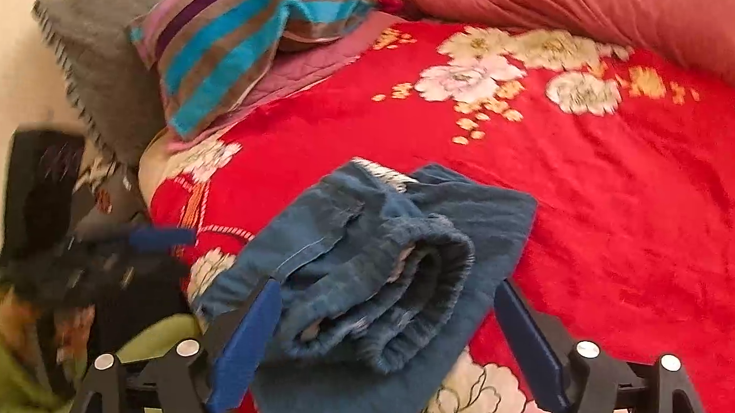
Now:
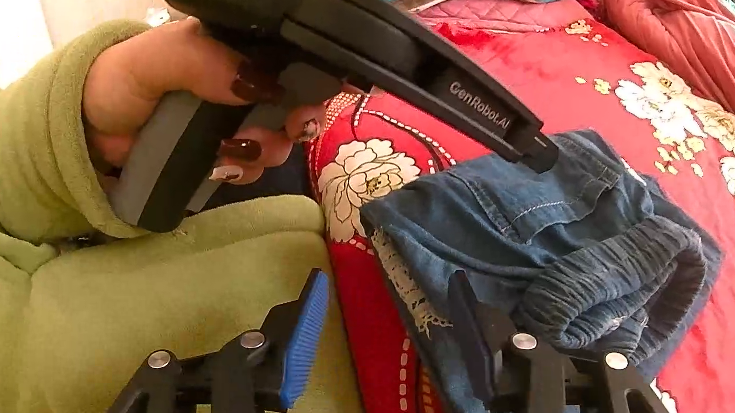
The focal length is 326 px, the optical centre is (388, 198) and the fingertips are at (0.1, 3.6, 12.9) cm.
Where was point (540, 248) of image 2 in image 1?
[286, 292]
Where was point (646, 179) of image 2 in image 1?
[425, 171]
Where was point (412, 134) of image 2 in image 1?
[231, 234]
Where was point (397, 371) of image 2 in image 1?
out of view
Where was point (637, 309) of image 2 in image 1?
[387, 308]
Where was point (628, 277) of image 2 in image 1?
[356, 289]
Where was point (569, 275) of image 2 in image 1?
[297, 307]
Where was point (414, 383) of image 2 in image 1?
out of view
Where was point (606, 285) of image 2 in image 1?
[325, 305]
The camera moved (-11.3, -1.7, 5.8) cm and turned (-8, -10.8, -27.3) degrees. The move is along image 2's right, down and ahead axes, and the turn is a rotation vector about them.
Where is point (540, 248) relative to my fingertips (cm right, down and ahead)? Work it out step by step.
Same point in image 1: (286, 292)
Lens distortion: too large to triangulate
Depth ≈ 14.3 cm
Right of the camera ≈ 7.3 cm
Down from the camera ≈ 2.4 cm
Offset = (right, down, depth) - fingertips = (7.3, 2.4, 14.3) - (0.1, 3.6, 12.9) = (7.2, -1.2, 1.4) cm
Between the fingers? no
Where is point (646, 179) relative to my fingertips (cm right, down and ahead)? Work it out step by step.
Same point in image 1: (425, 171)
Lens distortion: too large to triangulate
Depth ≈ 21.3 cm
Right of the camera ≈ 22.1 cm
Down from the camera ≈ -1.6 cm
Offset = (right, down, depth) - fingertips = (22.1, -1.6, 21.3) - (0.1, 3.6, 12.9) = (22.0, -5.2, 8.4) cm
Between the fingers? no
